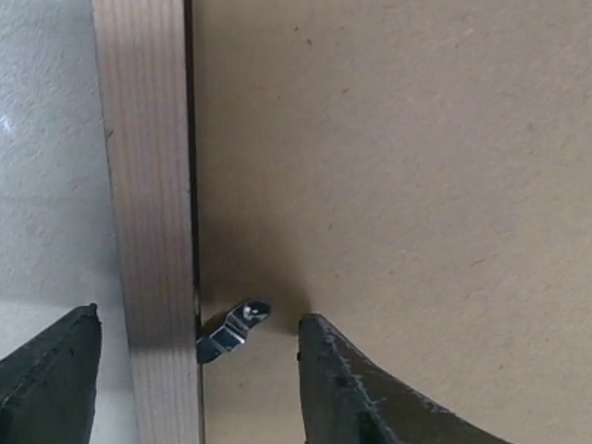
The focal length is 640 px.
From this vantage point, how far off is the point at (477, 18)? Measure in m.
0.129 metres

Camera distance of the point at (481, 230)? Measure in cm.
15.7 centimetres

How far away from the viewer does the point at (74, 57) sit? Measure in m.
0.119 metres

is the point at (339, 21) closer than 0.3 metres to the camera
Yes

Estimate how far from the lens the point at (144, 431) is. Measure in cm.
16.2 centimetres

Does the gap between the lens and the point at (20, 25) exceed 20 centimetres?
No

